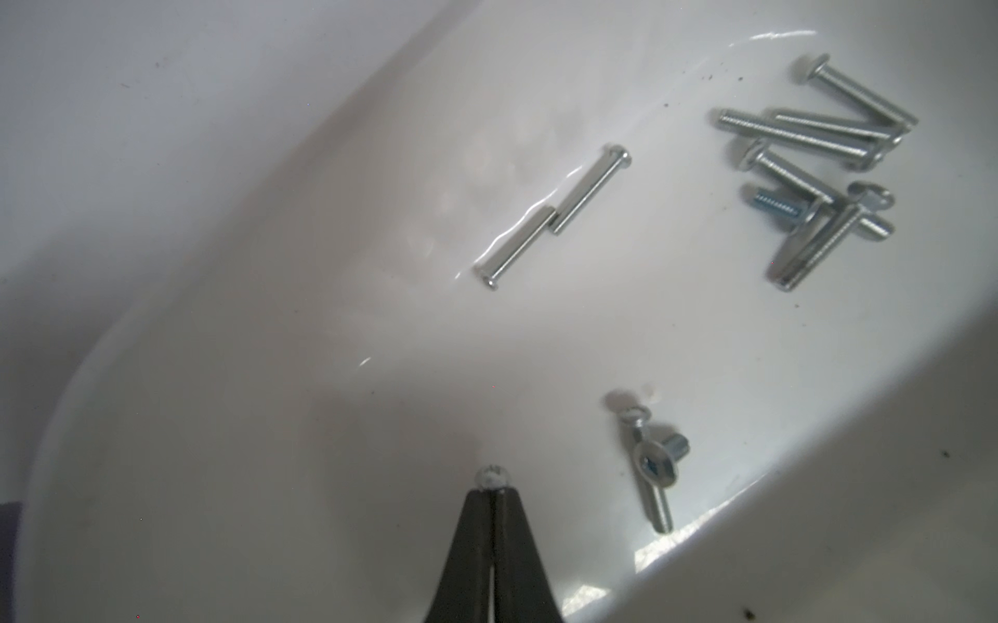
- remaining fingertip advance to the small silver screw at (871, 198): 4.3 centimeters
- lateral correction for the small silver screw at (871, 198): right by 11.2 centimeters
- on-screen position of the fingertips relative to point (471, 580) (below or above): above
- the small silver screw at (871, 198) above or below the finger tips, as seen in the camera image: above
